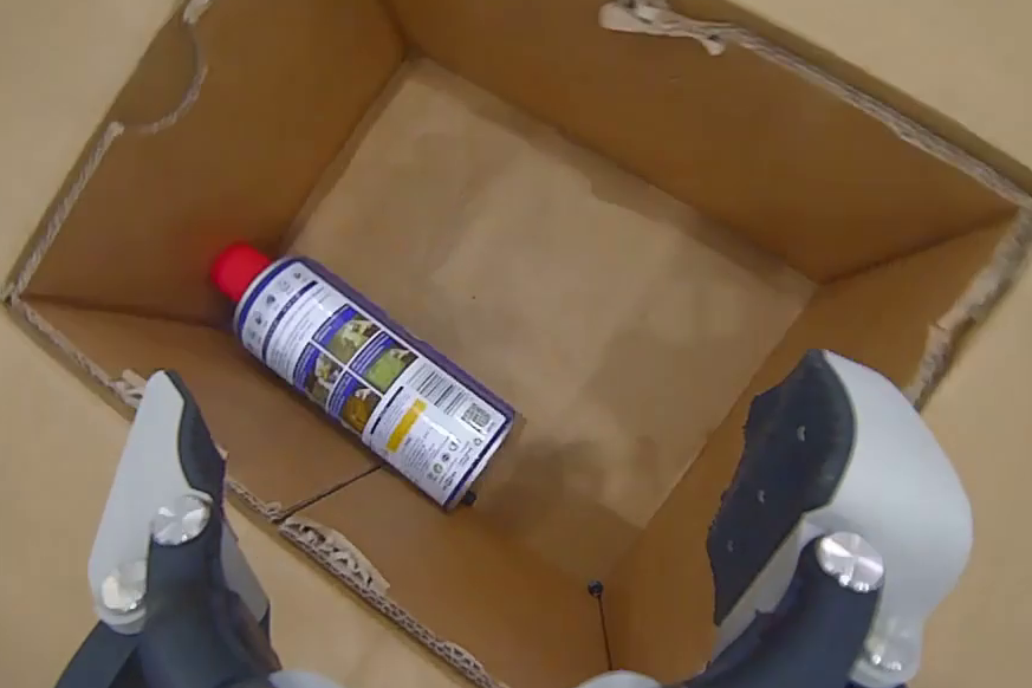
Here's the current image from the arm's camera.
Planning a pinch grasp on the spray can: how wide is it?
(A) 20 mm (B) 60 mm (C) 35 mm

(B)

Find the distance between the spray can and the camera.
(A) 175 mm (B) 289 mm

(B)

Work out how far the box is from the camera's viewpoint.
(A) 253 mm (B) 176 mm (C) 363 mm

(A)

